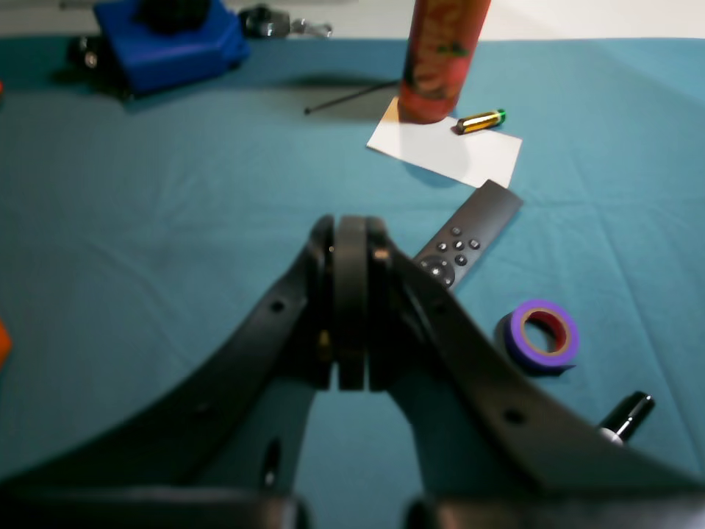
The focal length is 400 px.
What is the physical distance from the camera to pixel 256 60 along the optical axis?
0.440m

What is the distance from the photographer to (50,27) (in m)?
0.446

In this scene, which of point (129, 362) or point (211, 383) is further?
point (129, 362)

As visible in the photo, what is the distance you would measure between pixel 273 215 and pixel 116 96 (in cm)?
21.0

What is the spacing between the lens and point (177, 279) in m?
0.309

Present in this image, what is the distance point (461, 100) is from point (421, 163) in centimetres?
10.8

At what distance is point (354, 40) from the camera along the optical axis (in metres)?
0.473

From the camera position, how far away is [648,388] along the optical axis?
0.995ft

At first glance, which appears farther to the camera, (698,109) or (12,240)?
(698,109)

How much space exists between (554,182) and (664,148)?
0.153 metres

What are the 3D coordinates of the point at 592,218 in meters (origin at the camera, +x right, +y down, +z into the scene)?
(0.226, -0.044, 0.375)

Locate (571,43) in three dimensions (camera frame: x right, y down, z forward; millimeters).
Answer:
(280, -283, 507)

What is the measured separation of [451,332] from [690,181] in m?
0.485

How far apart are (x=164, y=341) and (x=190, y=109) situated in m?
0.235

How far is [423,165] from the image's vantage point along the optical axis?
38.4 cm

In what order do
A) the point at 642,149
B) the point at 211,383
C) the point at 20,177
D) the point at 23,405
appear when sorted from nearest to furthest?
1. the point at 211,383
2. the point at 23,405
3. the point at 20,177
4. the point at 642,149

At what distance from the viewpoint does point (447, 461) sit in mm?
69

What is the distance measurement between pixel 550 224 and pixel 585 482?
1.189 feet

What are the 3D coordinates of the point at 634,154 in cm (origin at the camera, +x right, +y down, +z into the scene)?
(29.9, -11.6, 42.0)

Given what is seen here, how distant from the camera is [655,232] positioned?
0.374 meters

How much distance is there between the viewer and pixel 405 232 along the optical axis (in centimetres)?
34.8

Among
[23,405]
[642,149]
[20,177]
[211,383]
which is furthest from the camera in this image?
[642,149]
